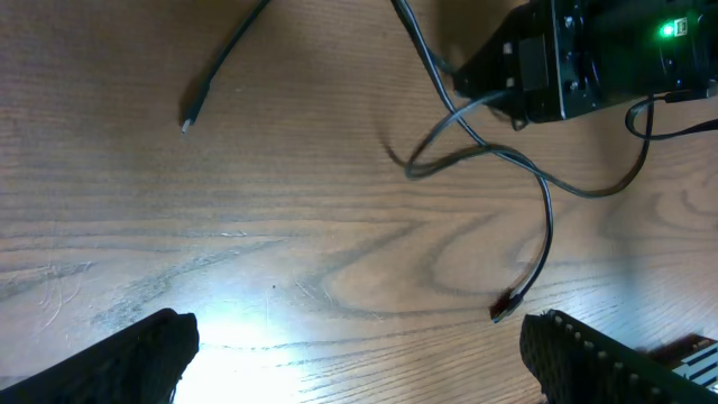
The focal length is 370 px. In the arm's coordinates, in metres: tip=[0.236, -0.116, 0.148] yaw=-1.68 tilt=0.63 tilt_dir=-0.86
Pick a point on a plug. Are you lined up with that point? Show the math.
Plug: pixel (506, 303)
Going straight down, the gripper lands at: (250, 250)
Error right in the picture ≈ 0.234 m
Error up in the picture ≈ -0.062 m
Picture right, in the arm's axes = (cos(yaw), sin(yaw)) = (cos(-1.68), sin(-1.68)) = (-0.109, -0.994)
Picture up, in the arm's axes = (-sin(yaw), cos(yaw)) = (0.994, -0.109)
Move = error right · picture right + error up · picture up = 0.234 · (-0.109, -0.994) + (-0.062) · (0.994, -0.109) = (-0.087, -0.226) m
Goal = tip + move = (0.236, -0.116) + (-0.087, -0.226) = (0.149, -0.342) m
Distance to move = √((-0.087)² + (-0.226)²) = 0.242 m
Lined up (within 0.02 m)? 0.242 ≥ 0.02, so no
